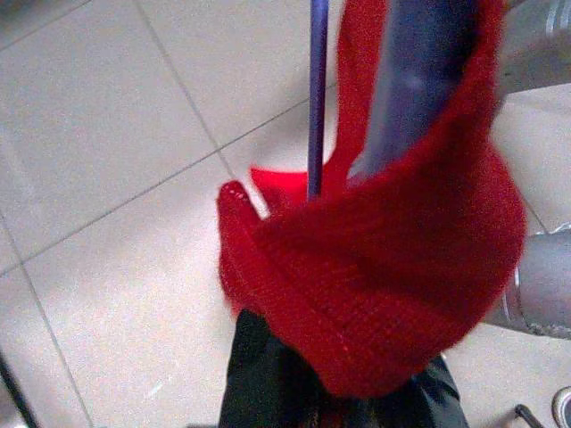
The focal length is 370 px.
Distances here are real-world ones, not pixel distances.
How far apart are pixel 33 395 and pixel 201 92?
30.95 inches

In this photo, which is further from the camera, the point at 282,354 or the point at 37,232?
the point at 37,232

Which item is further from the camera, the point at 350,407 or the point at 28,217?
the point at 28,217

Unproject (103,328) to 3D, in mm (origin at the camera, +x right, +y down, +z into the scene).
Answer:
(-414, 260, 803)

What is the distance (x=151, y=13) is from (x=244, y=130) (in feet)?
1.286

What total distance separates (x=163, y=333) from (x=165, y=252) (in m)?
0.181

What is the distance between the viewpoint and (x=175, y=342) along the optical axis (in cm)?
79.4

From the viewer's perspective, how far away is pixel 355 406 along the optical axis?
2.47 inches

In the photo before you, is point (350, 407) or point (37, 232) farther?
point (37, 232)

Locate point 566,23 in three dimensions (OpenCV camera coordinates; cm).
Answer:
(26.1, -17.7, 33.1)

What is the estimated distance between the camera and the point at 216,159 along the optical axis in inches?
33.55

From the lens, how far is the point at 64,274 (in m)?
0.820

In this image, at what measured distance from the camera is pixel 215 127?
0.861 m

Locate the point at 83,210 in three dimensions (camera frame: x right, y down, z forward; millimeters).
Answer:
(-479, -6, 840)

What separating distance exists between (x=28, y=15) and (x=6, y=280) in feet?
2.170

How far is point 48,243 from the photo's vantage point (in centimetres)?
83.0

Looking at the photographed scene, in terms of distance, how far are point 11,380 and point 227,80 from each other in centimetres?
83.9

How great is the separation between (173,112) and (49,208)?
0.369m

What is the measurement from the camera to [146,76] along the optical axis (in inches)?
34.61

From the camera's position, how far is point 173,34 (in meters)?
0.890

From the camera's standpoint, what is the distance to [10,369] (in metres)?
0.794
